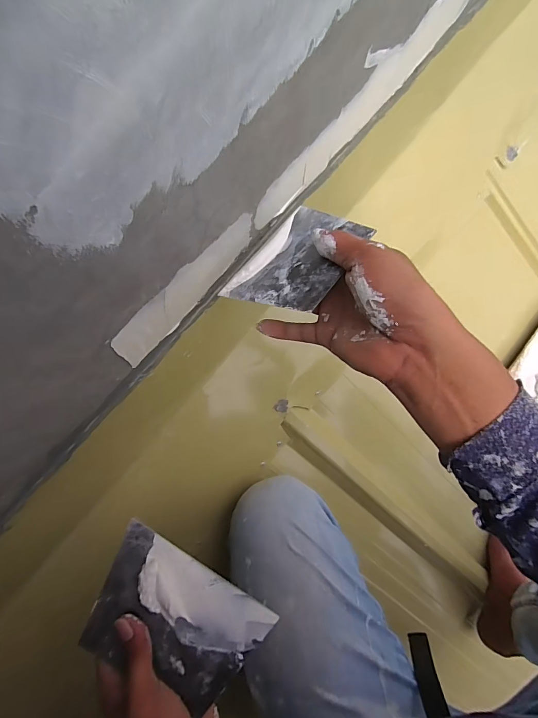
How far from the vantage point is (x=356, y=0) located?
0.205 m

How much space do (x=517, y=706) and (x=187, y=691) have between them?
38.1cm

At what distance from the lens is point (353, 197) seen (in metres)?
0.502

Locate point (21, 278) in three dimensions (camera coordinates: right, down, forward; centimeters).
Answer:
(-10.4, -3.4, 14.9)

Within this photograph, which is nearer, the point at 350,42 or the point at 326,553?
the point at 350,42

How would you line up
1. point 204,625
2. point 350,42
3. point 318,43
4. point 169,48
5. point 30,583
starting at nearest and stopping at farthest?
1. point 169,48
2. point 318,43
3. point 350,42
4. point 204,625
5. point 30,583

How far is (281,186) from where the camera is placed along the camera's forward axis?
12.12 inches

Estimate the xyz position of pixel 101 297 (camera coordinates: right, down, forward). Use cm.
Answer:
(-9.6, -3.5, 20.3)

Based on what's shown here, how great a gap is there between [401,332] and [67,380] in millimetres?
220

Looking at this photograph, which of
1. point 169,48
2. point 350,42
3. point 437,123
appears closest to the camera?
point 169,48

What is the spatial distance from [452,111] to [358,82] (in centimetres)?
35.4

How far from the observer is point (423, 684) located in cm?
38.8

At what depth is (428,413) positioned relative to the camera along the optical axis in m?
0.227

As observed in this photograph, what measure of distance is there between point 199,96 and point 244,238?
16.7 centimetres

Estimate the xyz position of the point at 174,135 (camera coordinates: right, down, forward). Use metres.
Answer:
(-0.043, -0.102, 0.162)

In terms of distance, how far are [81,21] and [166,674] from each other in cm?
40.2

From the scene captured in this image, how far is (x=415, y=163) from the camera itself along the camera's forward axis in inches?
20.93

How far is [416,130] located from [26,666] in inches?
36.47

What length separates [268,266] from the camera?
28.8cm

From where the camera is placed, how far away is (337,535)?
443 mm

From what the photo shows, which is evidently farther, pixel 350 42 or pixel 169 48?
pixel 350 42

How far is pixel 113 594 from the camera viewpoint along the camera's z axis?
0.304m
